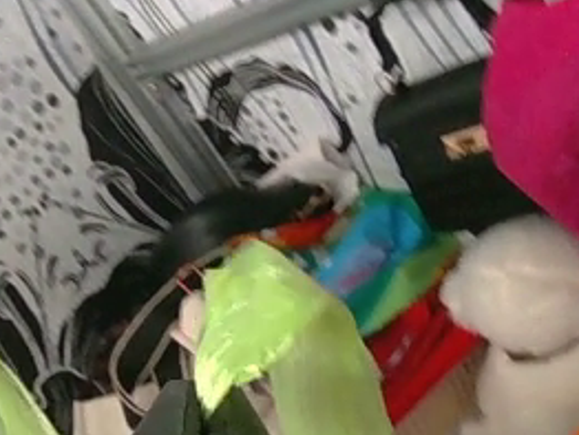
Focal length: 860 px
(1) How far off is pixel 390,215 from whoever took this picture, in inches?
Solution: 34.1 in
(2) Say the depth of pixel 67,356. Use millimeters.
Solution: 945 mm
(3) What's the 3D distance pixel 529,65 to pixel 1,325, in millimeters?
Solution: 610 mm
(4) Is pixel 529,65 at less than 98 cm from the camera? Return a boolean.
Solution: true
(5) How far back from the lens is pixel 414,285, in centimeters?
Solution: 81.9 cm
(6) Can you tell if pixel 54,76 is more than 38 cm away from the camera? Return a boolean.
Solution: true
